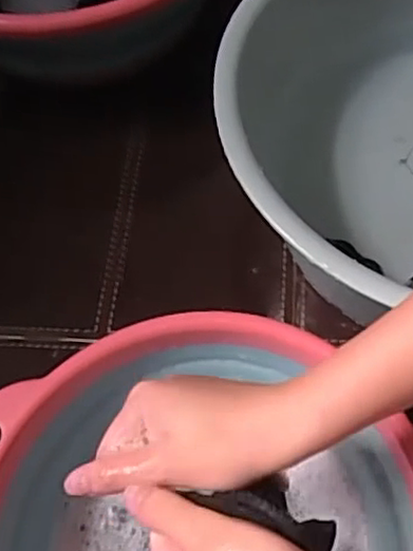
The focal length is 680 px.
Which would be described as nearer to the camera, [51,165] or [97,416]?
[97,416]

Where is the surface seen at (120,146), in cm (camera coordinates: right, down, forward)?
(-8.9, -13.6, 71.0)

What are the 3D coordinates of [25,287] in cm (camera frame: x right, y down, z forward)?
(-21.5, 1.3, 83.5)

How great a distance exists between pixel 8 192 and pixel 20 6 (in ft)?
0.65

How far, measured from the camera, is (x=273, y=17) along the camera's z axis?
21.34 inches

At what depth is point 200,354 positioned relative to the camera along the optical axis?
466mm

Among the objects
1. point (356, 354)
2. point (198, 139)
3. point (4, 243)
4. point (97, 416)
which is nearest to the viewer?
point (356, 354)

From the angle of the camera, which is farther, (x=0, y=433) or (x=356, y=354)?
(x=0, y=433)

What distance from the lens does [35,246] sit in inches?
31.79

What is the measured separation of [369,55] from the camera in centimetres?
62.0

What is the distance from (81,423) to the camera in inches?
18.54

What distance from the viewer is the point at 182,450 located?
32.3 centimetres

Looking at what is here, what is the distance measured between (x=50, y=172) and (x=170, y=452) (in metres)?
0.49

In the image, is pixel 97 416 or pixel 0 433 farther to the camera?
pixel 97 416

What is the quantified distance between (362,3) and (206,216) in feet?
0.92

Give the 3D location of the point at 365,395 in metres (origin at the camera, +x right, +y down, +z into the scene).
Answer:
(0.072, 0.053, 0.305)

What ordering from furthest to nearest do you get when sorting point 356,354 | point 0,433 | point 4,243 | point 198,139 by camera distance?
point 4,243 → point 198,139 → point 0,433 → point 356,354

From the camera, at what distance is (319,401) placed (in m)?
0.31

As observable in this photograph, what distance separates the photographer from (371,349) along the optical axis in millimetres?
307

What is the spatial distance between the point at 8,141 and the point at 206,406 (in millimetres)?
493

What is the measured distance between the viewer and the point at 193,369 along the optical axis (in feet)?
1.55

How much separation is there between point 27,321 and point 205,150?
31.4cm

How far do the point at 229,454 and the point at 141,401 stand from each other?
5.2cm
